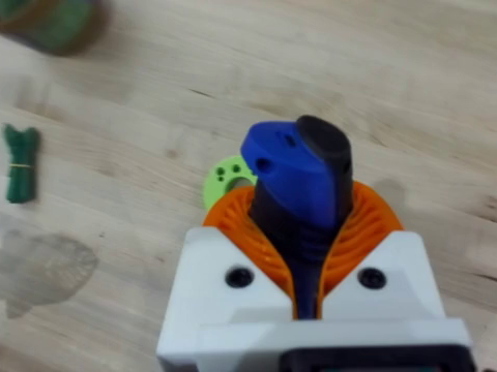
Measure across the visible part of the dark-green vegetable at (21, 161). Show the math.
Physical size ≈ 9.5 cm
Opposite edges: (21, 130), (21, 203)
Apparent size = 203 − 130 = 73 px
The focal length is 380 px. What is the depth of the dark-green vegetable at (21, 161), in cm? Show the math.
Depth = focal length × physical size / apparent size = 380 × 9.5 / 73 = 49.5 cm
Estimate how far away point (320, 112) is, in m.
0.456
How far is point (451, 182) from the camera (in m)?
0.423
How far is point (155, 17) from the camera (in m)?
0.507
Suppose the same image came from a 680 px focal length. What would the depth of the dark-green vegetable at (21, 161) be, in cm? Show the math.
Depth = focal length × physical size / apparent size = 680 × 9.5 / 73 = 88.5 cm
